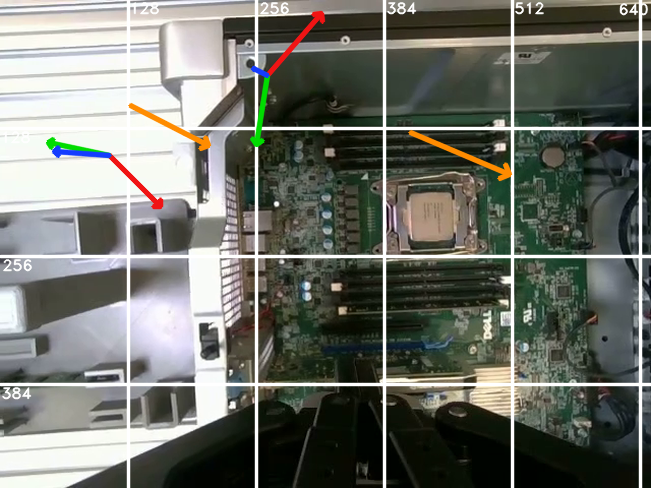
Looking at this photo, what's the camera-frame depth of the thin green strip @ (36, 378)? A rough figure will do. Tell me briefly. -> Depth: 37cm.
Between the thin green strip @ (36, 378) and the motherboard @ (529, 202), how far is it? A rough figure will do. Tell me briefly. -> Approximately 48cm.
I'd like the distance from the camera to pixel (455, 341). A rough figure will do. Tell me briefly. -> The depth is 36cm.
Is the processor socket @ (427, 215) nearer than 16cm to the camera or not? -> No.
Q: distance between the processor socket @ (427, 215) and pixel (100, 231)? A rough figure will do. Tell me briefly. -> About 30cm.
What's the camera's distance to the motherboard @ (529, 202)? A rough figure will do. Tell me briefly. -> 36cm or so.
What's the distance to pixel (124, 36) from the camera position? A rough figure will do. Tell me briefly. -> It's roughly 38cm from the lens.
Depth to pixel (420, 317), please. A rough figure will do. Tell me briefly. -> Its depth is about 36cm.
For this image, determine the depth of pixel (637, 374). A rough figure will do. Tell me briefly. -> Somewhere near 36cm.
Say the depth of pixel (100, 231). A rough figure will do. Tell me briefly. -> Its depth is about 36cm.
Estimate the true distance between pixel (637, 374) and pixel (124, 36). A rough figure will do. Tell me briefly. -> Around 57cm.
